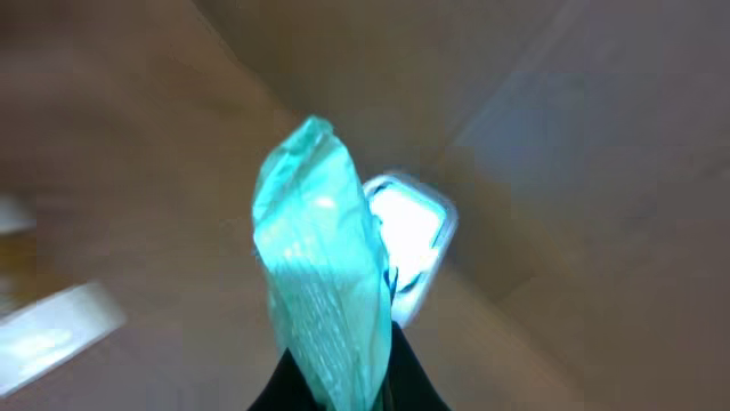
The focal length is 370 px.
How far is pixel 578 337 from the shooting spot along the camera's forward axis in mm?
382

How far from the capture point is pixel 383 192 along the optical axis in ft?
1.099

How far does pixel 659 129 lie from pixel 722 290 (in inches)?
5.21

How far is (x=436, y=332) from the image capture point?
0.364m

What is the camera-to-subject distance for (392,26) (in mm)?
351

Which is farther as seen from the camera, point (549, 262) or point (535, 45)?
point (549, 262)

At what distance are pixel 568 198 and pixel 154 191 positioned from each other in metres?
0.384

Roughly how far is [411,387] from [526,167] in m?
0.305

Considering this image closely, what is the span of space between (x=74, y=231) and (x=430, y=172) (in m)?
0.345

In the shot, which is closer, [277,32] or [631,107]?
[631,107]

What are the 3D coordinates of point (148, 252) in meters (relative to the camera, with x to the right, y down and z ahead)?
(-0.191, 0.044, 0.330)

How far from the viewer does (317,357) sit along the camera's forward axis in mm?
68

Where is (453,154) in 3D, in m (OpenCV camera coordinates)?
(0.093, -0.050, 0.376)

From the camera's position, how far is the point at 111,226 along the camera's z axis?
13.12 inches

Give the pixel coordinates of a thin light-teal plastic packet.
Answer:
(325, 274)

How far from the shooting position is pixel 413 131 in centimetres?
39.8

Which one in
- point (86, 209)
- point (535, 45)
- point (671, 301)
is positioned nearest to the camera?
point (535, 45)

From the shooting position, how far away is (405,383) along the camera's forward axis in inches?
2.49
